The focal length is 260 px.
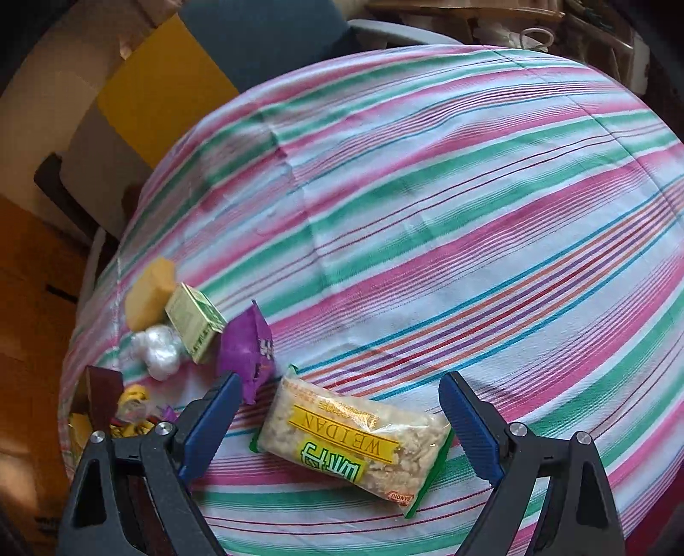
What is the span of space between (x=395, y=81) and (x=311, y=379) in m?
0.307

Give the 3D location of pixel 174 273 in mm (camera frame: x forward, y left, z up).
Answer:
(240, 177, 26)

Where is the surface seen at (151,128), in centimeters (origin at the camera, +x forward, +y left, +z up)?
(50.5, 56.5, 50.7)

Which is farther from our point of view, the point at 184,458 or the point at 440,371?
the point at 440,371

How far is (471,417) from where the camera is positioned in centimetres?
7.8

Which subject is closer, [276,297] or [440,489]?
[440,489]

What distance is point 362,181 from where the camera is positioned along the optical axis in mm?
188

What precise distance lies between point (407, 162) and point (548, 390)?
7.11 inches

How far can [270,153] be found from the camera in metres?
0.235

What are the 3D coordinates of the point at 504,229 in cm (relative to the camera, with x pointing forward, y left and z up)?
(13.6, -10.1, 4.3)

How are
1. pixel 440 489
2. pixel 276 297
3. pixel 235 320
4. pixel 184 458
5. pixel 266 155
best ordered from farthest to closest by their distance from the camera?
pixel 266 155 > pixel 276 297 > pixel 235 320 > pixel 440 489 > pixel 184 458

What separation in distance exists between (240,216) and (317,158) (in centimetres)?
8.9

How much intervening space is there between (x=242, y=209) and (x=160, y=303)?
0.121 metres

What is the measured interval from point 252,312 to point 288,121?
0.722ft

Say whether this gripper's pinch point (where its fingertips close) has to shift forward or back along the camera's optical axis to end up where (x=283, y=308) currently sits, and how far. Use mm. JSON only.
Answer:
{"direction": "forward", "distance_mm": 49}

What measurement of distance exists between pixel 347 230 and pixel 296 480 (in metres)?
0.169

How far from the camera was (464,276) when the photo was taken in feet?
0.455

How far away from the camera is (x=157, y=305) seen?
209 mm

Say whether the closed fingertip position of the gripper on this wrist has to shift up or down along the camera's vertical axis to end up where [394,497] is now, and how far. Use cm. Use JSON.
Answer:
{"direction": "down", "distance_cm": 5.3}

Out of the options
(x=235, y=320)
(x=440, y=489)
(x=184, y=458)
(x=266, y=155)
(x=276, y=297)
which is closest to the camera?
(x=184, y=458)

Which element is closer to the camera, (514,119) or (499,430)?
(499,430)

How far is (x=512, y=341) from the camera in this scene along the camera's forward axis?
11.7 cm

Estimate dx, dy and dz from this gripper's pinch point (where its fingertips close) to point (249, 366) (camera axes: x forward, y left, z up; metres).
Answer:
(0.002, 0.050, 0.000)

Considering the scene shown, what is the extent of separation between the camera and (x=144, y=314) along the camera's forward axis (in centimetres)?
20.2

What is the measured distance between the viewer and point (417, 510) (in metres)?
0.102

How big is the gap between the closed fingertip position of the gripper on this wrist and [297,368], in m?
0.041

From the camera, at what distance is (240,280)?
0.203 metres
